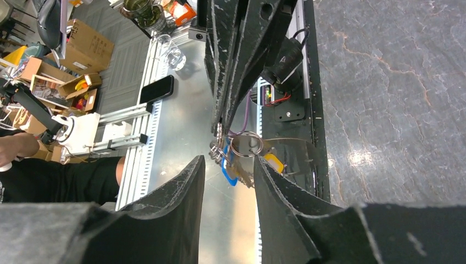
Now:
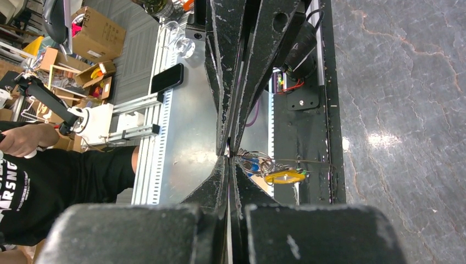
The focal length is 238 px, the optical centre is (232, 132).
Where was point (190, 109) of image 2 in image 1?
[180, 119]
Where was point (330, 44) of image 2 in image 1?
[315, 61]
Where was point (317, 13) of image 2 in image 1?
[303, 32]
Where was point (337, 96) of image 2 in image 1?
[322, 109]
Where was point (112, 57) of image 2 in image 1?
[99, 69]
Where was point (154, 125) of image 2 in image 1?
[142, 135]
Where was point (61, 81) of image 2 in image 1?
[43, 92]
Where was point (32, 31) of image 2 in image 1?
[14, 41]
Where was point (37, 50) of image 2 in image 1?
[19, 59]
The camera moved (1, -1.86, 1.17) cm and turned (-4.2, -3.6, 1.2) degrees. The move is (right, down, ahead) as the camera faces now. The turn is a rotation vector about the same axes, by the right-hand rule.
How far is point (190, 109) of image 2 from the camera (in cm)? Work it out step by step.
Same point in image 1: (180, 119)
Lens distortion: small
Corrected for the turn = (180, 119) rotated by (4.2, 3.6, -1.2) degrees = (195, 103)
Parallax in y = 103 − 109 = -6 px, too small to triangulate
Depth by eye ≈ 70.4 cm
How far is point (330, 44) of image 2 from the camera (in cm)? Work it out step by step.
Same point in image 1: (315, 61)
Lens distortion: small
Corrected for the turn = (315, 61) rotated by (4.2, 3.6, -1.2) degrees = (333, 38)
Parallax in y = 38 − 44 = -6 px, too small to triangulate
Depth by eye ≈ 52.5 cm
